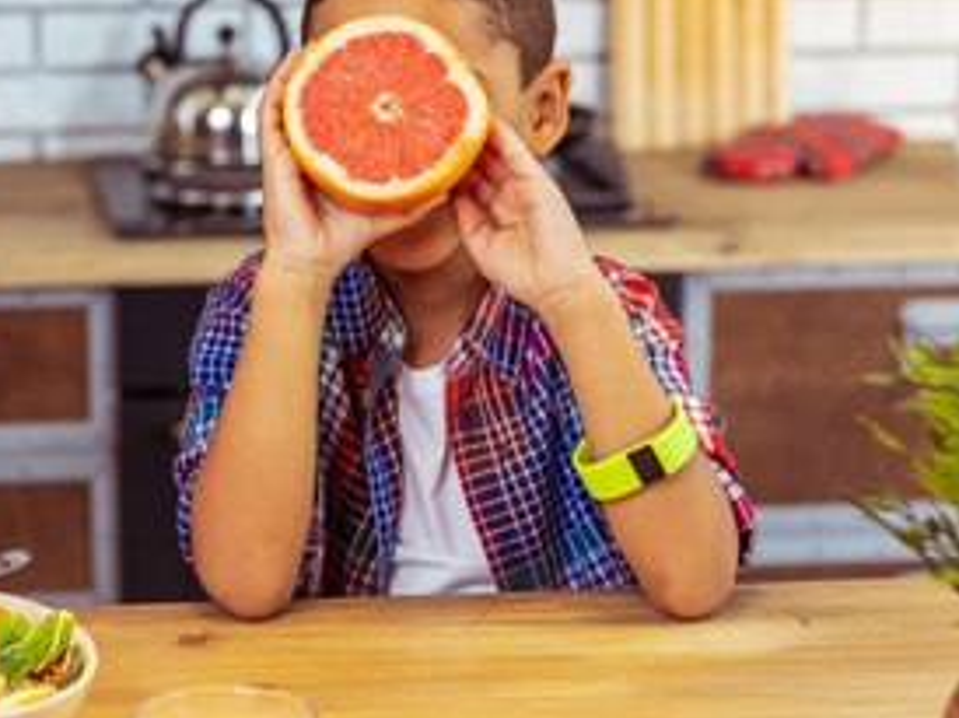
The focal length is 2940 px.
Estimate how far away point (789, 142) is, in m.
4.355
